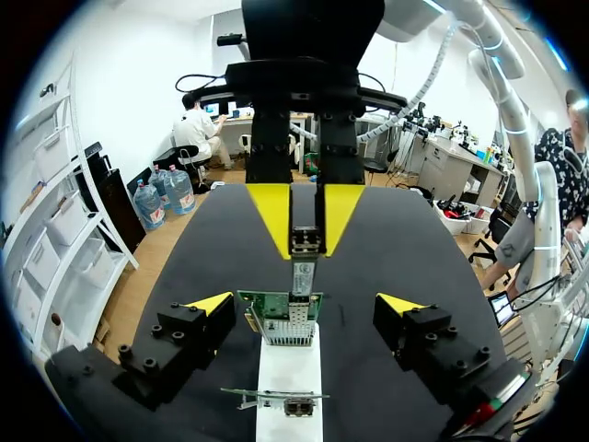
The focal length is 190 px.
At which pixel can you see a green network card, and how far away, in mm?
(281, 318), 162 mm

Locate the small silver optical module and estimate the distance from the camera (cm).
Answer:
(304, 243), 11.0 cm

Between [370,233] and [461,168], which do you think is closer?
[370,233]

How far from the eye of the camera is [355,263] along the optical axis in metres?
0.35

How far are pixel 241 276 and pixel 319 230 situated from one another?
254 millimetres

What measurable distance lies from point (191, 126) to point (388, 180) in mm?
2480

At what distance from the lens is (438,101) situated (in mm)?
2002

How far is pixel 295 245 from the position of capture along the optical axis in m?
0.11

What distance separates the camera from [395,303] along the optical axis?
0.09 meters

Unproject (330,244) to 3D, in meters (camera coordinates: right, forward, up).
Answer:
(0.016, 0.113, -0.011)

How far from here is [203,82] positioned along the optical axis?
87.52 inches

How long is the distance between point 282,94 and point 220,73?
10.763ft

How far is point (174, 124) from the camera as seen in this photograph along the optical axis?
5.244 ft

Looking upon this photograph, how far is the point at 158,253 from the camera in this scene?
1.27 metres

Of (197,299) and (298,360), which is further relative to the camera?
(197,299)

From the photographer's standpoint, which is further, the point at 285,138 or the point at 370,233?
the point at 370,233

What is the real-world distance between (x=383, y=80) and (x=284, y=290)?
3.05 meters

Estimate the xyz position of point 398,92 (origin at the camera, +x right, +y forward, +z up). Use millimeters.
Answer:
(1400, 2120, 1966)

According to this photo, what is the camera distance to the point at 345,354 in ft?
0.72
